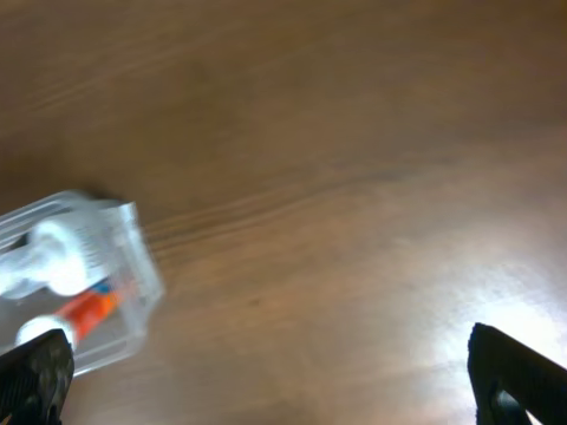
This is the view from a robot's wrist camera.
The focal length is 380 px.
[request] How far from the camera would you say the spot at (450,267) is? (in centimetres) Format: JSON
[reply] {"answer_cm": 37.6}
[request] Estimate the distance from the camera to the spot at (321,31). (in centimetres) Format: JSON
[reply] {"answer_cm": 35.0}
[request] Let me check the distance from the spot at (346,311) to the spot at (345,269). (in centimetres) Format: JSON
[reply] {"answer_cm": 4.1}
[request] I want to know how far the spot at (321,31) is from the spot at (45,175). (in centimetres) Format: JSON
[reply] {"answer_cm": 29.9}
